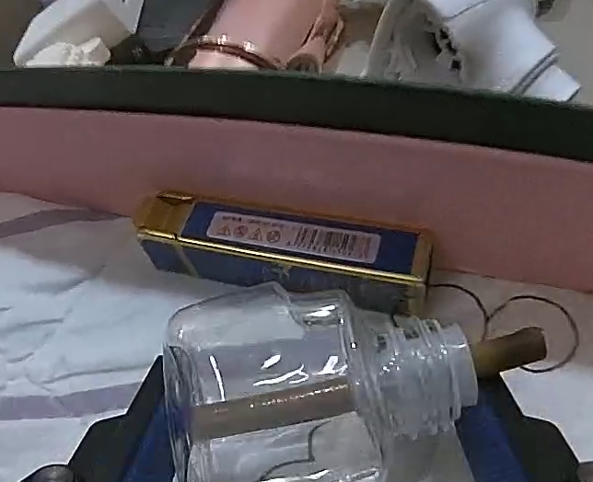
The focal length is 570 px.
> Camera distance of the spot at column 412, row 15? Give it in meters. A rough figure will do. Number only.
0.14
> Give me the range from the camera to the spot at column 396, row 363. Give it in meters. A rough figure will do. Number only.
0.10
> Let me know the depth of the spot at column 523, row 392. Give it in meters. A rough figure will do. Number only.
0.12
> Estimate how far from the lens the spot at column 450, row 477 is. Give it in meters. A rough figure will do. Number only.
0.11
